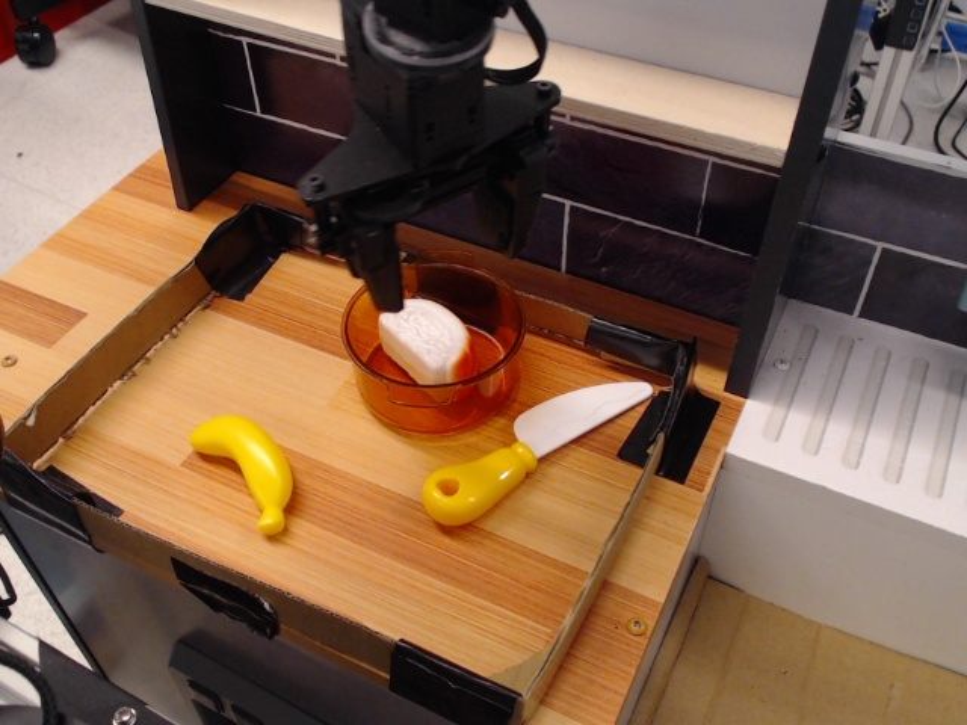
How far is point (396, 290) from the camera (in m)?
0.344
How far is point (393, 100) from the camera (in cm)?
29.8
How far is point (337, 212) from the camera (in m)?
0.317
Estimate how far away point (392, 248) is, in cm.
32.4
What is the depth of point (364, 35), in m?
0.294
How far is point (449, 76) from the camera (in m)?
0.287
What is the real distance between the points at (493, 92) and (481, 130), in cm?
2.9
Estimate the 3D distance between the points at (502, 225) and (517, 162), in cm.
3.3
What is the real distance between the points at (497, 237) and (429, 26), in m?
0.117
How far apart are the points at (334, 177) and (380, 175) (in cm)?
1.5
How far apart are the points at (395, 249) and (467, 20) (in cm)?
8.5
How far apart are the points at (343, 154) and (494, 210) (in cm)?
7.4
